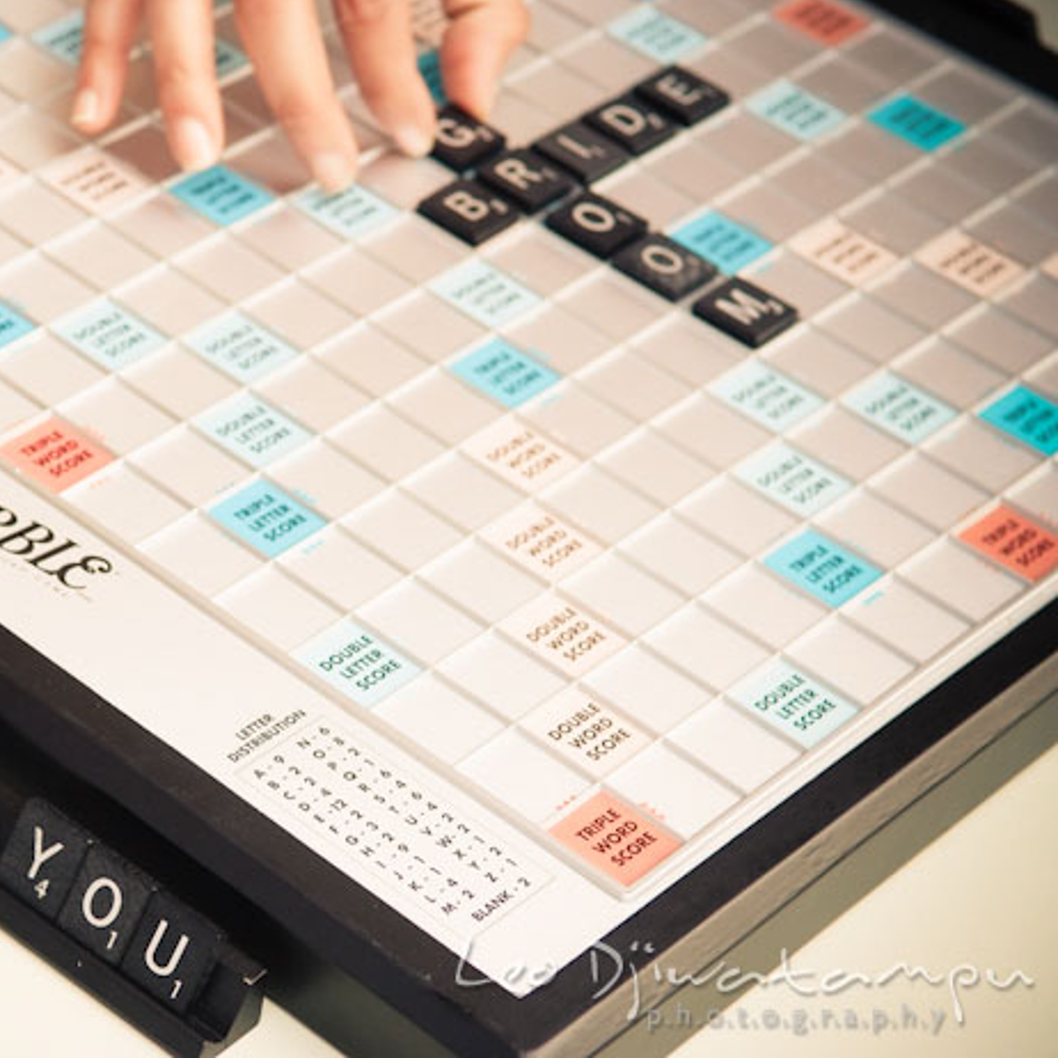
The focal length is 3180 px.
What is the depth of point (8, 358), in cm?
66.4
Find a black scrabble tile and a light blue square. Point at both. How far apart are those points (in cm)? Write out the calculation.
Black scrabble tile: at (172, 951), depth ≈ 57.4 cm
Light blue square: at (793, 704), depth ≈ 60.5 cm
Gap in the image plane ≈ 12.5 cm
Depth gap = 60.5 - 57.4 = 3.1 cm
Distance = √(gap in the image plane² + depth gap²) = √(12.5² + 3.1²) = 12.9 cm
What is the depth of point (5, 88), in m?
0.742
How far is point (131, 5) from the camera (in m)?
0.740
